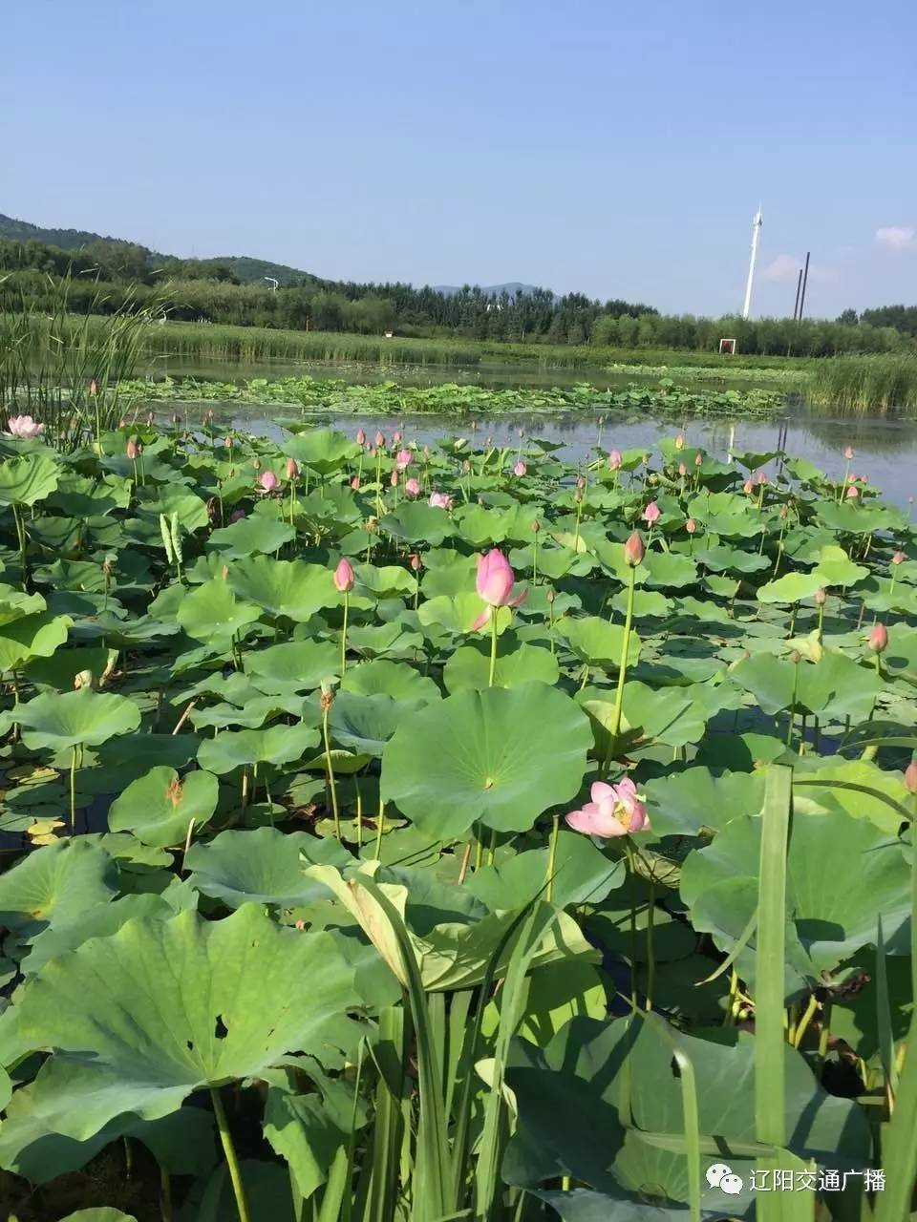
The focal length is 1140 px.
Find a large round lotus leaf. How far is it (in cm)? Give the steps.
Pixel: (653, 1103)
Edge pixels: (518, 1103), (865, 1121)
Span in pixels = √((865 − 518)² + (1121 − 1103)²) = 347 px
True span ≈ 54.4 cm
Depth = focal length × true span ÷ span in pixels = 1140 × 54.4 ÷ 347 = 178.7 cm
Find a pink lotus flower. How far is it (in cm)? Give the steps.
Pixel: (610, 811)
Edge pixels: (566, 820), (642, 804)
Span in pixels = √((642 − 566)² + (820 − 804)²) = 78 px
True span ≈ 14.7 cm
Depth = focal length × true span ÷ span in pixels = 1140 × 14.7 ÷ 78 = 214.8 cm
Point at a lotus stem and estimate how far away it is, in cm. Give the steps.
Pixel: (621, 668)
Edge pixels: (604, 771), (633, 568)
Span in pixels = √((633 − 604)² + (771 − 568)²) = 205 px
True span ≈ 52.0 cm
Depth = focal length × true span ÷ span in pixels = 1140 × 52.0 ÷ 205 = 289.2 cm
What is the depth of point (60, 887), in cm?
249.1
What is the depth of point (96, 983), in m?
1.917
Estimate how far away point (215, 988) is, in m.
1.931
